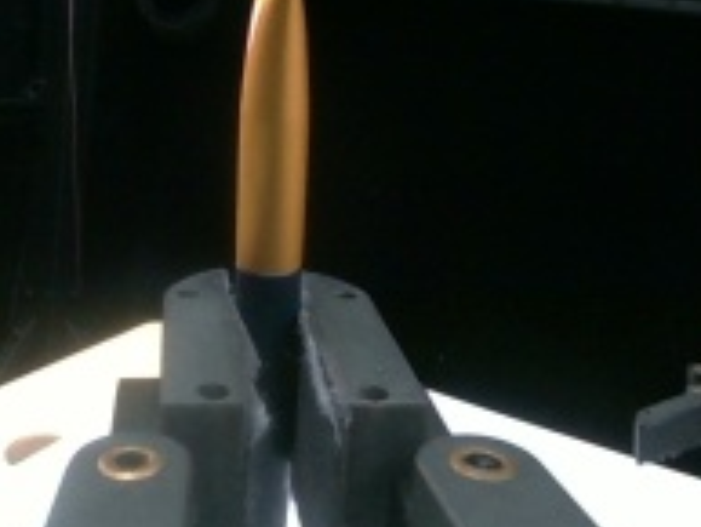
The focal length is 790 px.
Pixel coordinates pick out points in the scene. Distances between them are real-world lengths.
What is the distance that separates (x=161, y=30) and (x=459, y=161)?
63.8 cm

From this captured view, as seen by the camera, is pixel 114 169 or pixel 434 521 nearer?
pixel 434 521

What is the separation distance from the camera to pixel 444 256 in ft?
4.407

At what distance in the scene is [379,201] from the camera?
54.09 inches

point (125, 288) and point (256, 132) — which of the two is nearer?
point (256, 132)

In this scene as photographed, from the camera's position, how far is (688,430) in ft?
1.308

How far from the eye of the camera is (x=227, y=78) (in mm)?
1466

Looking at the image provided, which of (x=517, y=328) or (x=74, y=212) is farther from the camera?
(x=74, y=212)

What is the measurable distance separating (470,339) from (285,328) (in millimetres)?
1274

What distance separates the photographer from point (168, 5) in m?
1.508

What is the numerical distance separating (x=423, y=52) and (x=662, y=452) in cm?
99.5

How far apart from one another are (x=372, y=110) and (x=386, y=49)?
0.100m

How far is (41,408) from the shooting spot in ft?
1.728

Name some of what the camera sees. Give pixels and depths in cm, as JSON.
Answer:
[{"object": "pen", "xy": [274, 89], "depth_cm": 9.3}]

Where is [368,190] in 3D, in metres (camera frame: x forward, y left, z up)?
(1.380, -0.024, 0.123)

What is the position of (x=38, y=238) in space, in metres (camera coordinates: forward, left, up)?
(1.493, 0.622, 0.053)

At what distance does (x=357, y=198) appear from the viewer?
54.74 inches

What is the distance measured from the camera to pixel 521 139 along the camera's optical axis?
125.8 cm
